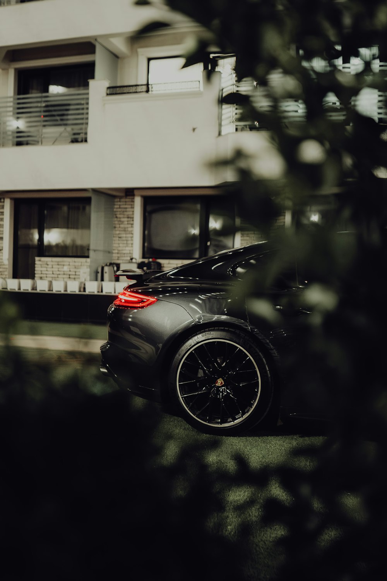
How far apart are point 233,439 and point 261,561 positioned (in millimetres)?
1894

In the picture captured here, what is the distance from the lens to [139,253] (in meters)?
11.7

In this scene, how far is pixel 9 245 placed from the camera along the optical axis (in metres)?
12.8

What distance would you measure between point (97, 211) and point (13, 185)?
2258mm

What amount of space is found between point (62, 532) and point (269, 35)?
87 cm

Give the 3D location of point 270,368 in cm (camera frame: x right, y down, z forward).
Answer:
(54, 55, 329)

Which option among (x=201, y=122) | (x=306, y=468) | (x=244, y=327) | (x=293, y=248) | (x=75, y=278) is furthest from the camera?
(x=75, y=278)

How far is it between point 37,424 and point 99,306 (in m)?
9.62

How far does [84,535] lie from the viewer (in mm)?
830

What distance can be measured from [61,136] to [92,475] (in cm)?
1224

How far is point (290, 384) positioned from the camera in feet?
2.23

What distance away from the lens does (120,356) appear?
3.03ft

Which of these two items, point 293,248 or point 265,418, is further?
point 265,418

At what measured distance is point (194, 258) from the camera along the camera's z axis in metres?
11.2

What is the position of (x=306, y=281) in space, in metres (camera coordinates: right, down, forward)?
(0.16, -0.01, 0.65)

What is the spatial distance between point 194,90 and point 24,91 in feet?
17.9

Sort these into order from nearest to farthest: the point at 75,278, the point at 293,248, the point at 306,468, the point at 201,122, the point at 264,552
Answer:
1. the point at 293,248
2. the point at 306,468
3. the point at 264,552
4. the point at 201,122
5. the point at 75,278

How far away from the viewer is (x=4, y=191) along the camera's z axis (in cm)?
1262

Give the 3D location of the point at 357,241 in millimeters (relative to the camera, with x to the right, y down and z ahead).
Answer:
(214, -65, 613)

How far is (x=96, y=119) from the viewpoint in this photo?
426 inches

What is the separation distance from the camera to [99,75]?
36.5 ft

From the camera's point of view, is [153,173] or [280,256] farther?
[153,173]

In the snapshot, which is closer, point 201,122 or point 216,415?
point 216,415
